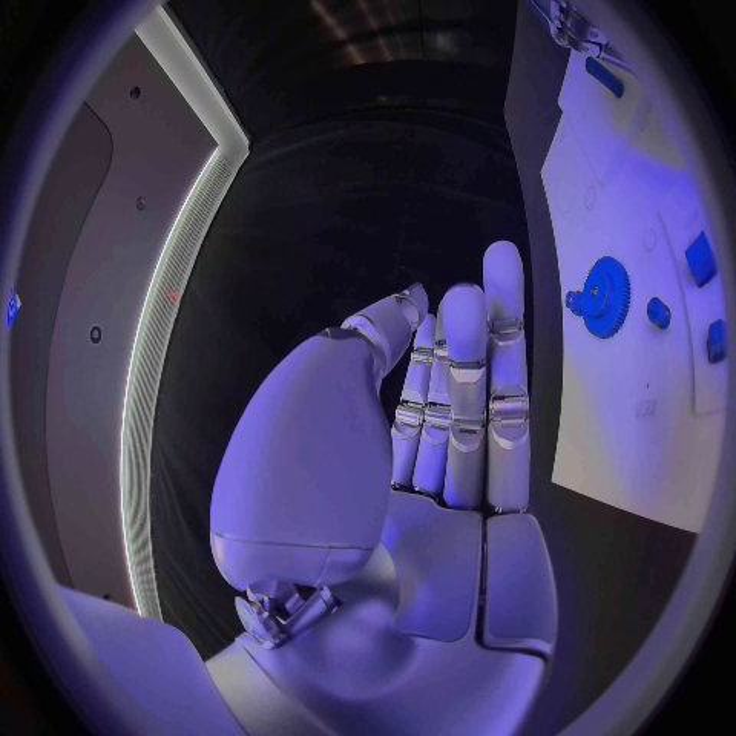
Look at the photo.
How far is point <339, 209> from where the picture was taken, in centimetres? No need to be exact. 79 cm or so.
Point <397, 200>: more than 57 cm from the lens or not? yes
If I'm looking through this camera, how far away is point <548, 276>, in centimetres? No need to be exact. Approximately 24 cm.
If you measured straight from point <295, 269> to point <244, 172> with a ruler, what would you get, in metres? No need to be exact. About 0.98 m apart.
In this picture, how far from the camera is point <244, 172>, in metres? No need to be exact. Point <244, 172> sits about 1.05 m away.
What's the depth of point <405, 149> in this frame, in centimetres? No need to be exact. 75 cm from the camera.
